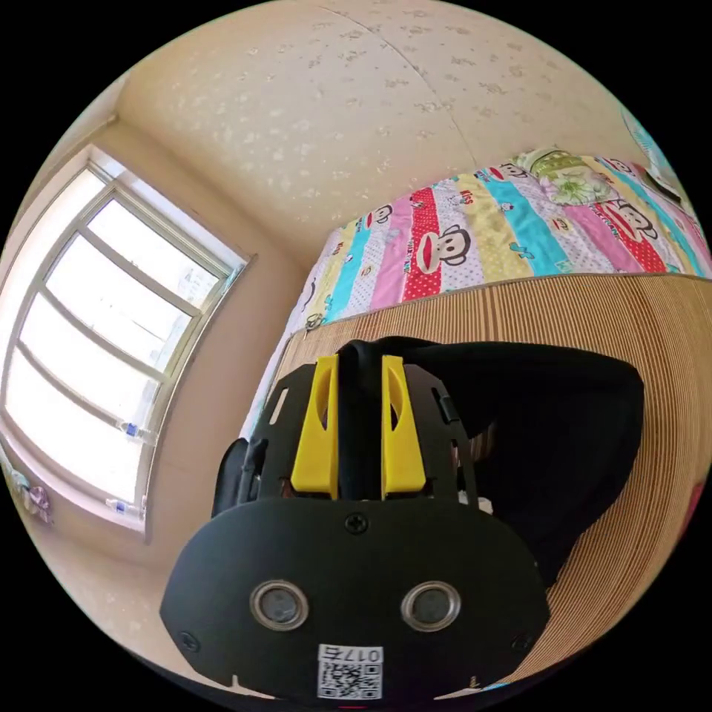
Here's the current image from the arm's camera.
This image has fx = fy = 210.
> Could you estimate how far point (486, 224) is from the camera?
Close to 18.5 in.
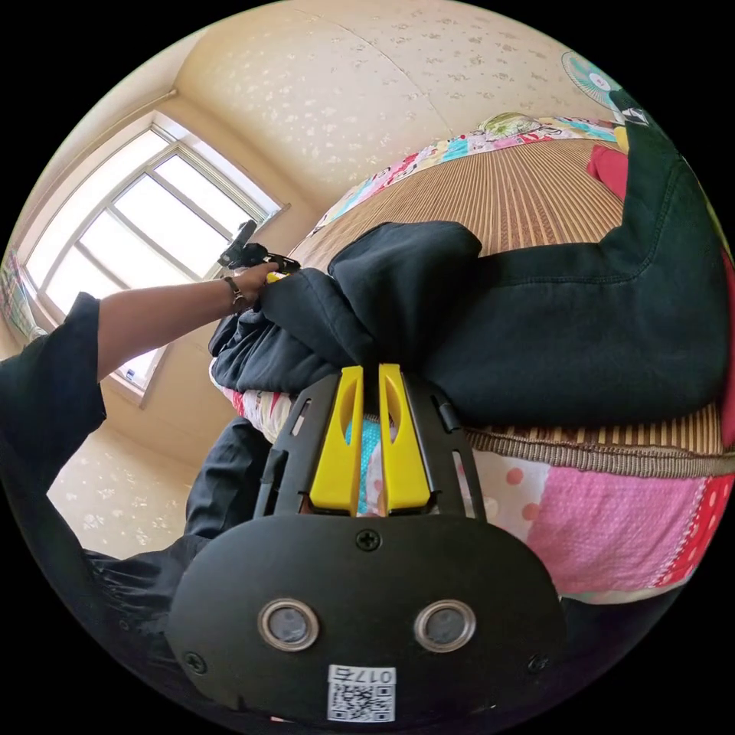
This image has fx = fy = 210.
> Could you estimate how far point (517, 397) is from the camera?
Close to 3.9 in.
